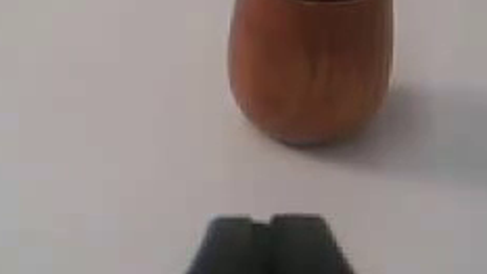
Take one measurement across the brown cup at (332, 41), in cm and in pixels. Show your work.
Physical size ≈ 6.9 cm
Edges: (230, 41), (391, 41)
Apparent size = 391 - 230 = 161 px
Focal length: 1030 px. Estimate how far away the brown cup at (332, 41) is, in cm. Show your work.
Depth = focal length × physical size / apparent size = 1030 × 6.9 / 161 = 44.1 cm
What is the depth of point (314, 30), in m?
0.421
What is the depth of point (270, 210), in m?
0.419
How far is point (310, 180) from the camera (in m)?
0.438
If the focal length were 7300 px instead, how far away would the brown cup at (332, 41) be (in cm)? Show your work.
Depth = focal length × physical size / apparent size = 7300 × 6.9 / 161 = 312.9 cm
